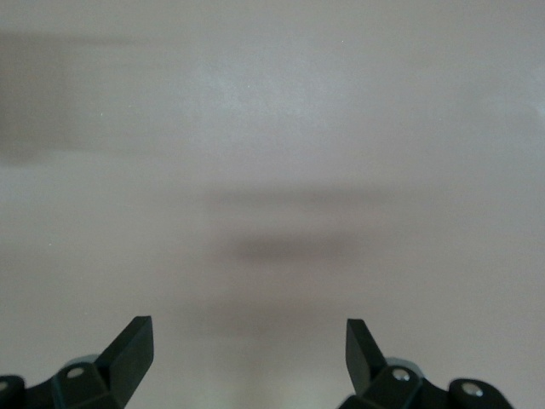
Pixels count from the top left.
Please tell me the depth of pixel (368, 298) as seen from the camera. Reply in plain English.
The camera is 0.587 metres from pixel (368, 298).
Could you estimate how far pixel (427, 40) is from the camera? Reply in plain English.
I'd estimate 0.508 metres.
What's the distance to pixel (75, 177) from the camera position? Reply in plain English.
It's roughly 0.548 metres from the lens.
Find the depth of pixel (5, 145). Reply in plain English.
Its depth is about 0.539 metres.
Looking at this photo, would you say pixel (37, 41) is nearer to the camera than pixel (158, 386)? Yes or no?
Yes
